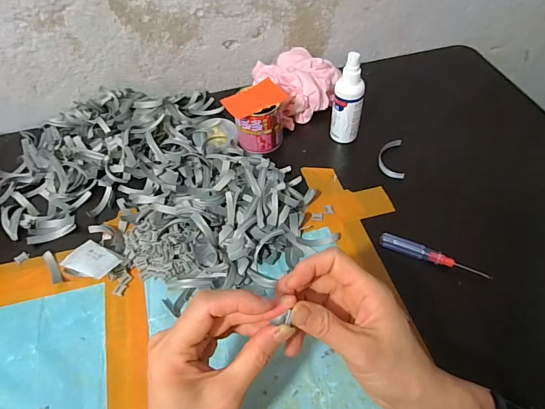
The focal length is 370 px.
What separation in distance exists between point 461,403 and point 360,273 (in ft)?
0.374

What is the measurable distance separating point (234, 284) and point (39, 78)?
424mm

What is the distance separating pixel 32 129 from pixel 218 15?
33.4 centimetres

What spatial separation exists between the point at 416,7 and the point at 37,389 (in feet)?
2.410

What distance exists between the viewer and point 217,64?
602 millimetres

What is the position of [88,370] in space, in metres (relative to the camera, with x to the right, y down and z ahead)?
(-0.178, 0.160, 0.364)

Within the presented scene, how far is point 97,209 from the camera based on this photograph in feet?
1.582

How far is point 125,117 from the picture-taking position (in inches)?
21.22

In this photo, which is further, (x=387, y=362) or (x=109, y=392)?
(x=109, y=392)

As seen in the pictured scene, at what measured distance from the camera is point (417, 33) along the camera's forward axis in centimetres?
65.8

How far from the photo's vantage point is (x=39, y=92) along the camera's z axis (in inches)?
22.12

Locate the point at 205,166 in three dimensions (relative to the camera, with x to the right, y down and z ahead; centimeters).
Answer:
(-9.0, -5.2, 50.7)

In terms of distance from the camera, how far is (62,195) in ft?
1.629

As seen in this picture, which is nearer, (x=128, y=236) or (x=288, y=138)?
(x=128, y=236)

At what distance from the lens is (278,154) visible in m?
0.554

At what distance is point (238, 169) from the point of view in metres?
0.504

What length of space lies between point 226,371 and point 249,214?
227 mm

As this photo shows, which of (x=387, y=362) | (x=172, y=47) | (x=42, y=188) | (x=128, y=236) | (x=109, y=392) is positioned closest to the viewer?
(x=387, y=362)

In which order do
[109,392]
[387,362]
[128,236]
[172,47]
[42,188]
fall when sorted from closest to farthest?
1. [387,362]
2. [109,392]
3. [128,236]
4. [42,188]
5. [172,47]

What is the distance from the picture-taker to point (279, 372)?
0.356 m

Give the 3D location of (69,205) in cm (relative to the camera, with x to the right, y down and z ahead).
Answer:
(-26.6, 0.1, 49.4)

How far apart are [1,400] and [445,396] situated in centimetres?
38.8

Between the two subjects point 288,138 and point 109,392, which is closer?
point 109,392
